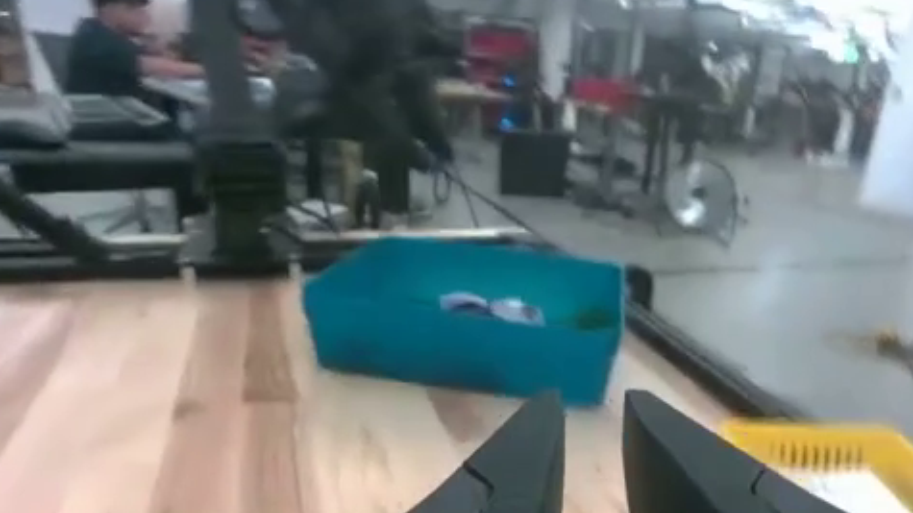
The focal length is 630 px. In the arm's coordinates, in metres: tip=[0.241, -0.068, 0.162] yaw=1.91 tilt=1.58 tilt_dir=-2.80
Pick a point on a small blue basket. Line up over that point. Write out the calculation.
Small blue basket: at (385, 333)
Where the gripper would land: below the image
Error right in the image: about -0.106 m
Error up in the image: about 0.348 m
Image right, in the arm's axes = (cos(yaw), sin(yaw)) = (cos(1.91), sin(1.91)) = (-0.333, 0.943)
Image up, in the arm's axes = (-sin(yaw), cos(yaw)) = (-0.943, -0.333)
Move = error right * image right + error up * image up = -0.106 * (-0.333, 0.943) + 0.348 * (-0.943, -0.333) = (-0.293, -0.216) m
New position = tip + move = (0.241, -0.068) + (-0.293, -0.216) = (-0.052, -0.284) m
Length of the move = sqrt((-0.293)^2 + (-0.216)^2) = 0.364 m
Lined up before the move (within 0.02 m)? 0.364 >= 0.02, so no
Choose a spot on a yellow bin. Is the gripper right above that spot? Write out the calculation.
Yellow bin: at (821, 448)
Where the gripper would land: below the image
Error right in the image: about 0.180 m
Error up in the image: about 0.221 m
Image right, in the arm's axes = (cos(yaw), sin(yaw)) = (cos(1.91), sin(1.91)) = (-0.333, 0.943)
Image up, in the arm's axes = (-sin(yaw), cos(yaw)) = (-0.943, -0.333)
Move = error right * image right + error up * image up = 0.180 * (-0.333, 0.943) + 0.221 * (-0.943, -0.333) = (-0.268, 0.096) m
New position = tip + move = (0.241, -0.068) + (-0.268, 0.096) = (-0.027, 0.028) m
Length of the move = sqrt((-0.268)^2 + 0.096^2) = 0.285 m
Lined up (within 0.02 m)? 0.285 >= 0.02, so no
